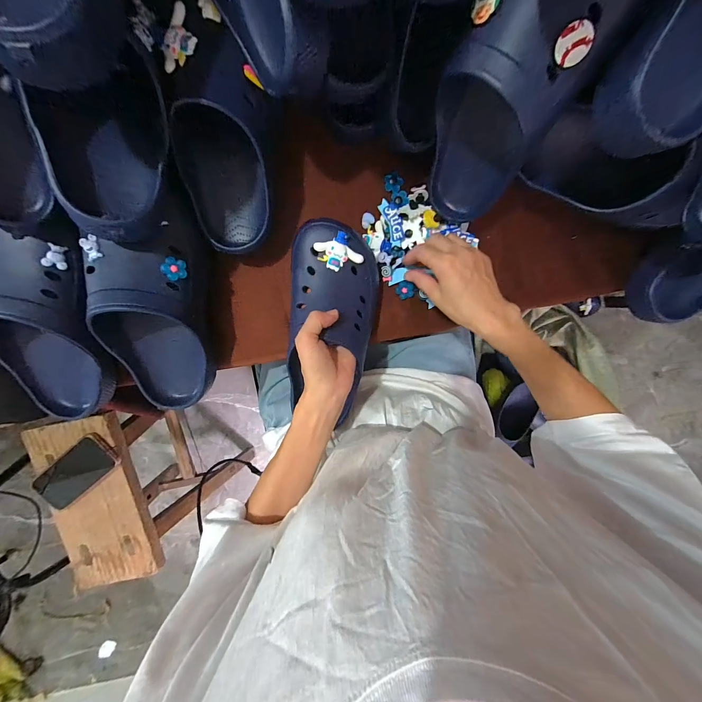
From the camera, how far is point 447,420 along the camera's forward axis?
0.47 m

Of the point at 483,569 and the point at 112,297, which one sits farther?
the point at 112,297

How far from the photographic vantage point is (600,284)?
460 millimetres

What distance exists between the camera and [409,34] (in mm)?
294

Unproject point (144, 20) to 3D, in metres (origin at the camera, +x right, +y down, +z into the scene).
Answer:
(-0.181, -0.289, 0.276)

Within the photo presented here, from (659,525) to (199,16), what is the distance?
1.891 ft

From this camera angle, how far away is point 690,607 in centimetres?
17.4

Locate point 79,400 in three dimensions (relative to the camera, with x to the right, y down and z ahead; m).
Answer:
(-0.356, 0.065, 0.413)

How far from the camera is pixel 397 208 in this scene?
41.3 centimetres

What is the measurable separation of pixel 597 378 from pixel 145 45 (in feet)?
3.97

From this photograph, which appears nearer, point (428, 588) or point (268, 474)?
point (428, 588)

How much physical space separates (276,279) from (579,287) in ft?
1.46

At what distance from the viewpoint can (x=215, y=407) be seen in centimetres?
114.2

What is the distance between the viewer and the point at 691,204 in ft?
1.15

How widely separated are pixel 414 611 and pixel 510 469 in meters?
0.17

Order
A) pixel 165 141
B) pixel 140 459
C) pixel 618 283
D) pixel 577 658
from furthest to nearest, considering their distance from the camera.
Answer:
pixel 140 459, pixel 618 283, pixel 165 141, pixel 577 658

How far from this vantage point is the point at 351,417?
18.22 inches

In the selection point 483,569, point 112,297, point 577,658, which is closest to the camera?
point 577,658

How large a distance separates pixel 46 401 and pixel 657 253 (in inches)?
31.79

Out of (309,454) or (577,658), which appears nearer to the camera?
(577,658)

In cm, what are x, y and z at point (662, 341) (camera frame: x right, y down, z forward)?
(122.8, -3.9, 124.4)

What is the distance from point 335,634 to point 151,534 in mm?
662

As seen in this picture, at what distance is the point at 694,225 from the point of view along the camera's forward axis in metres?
0.35
